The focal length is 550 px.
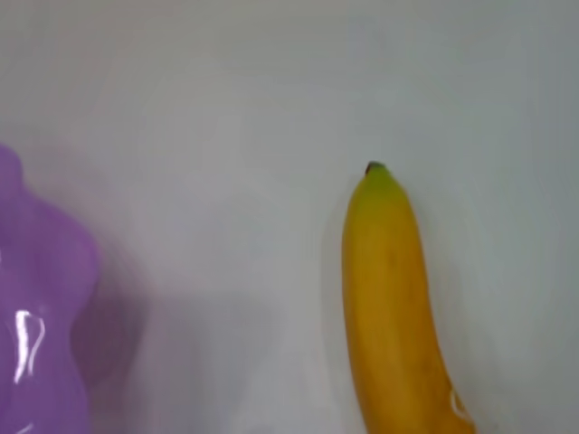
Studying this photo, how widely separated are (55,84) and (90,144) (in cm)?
5.6

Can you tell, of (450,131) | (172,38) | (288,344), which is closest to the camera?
(288,344)

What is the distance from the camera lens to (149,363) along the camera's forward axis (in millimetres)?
265

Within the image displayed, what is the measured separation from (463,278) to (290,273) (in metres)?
0.084

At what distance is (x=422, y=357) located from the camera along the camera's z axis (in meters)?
0.224

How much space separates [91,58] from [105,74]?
0.019 metres

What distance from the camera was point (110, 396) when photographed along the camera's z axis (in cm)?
26.0

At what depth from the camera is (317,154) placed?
0.304 metres

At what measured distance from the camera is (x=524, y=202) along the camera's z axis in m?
0.280

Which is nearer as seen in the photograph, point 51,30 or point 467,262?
point 467,262

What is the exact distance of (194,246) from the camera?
28.7 cm

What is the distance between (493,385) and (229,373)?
0.119 meters

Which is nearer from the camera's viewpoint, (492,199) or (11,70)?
(492,199)

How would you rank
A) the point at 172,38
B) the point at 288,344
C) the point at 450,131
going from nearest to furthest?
the point at 288,344 < the point at 450,131 < the point at 172,38

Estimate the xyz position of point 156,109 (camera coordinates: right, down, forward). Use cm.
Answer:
(-8.4, -6.5, 32.9)

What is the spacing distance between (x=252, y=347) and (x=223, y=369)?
17 millimetres

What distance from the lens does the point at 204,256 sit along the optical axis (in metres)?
0.284

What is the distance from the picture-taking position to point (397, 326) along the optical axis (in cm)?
22.7

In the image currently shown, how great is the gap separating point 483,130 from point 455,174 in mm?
32

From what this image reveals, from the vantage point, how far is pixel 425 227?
0.279 metres

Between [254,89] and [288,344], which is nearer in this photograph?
[288,344]

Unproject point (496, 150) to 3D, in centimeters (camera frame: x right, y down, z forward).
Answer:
(10.7, -3.6, 29.4)

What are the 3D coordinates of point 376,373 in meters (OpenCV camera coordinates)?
(0.033, 0.064, 0.225)
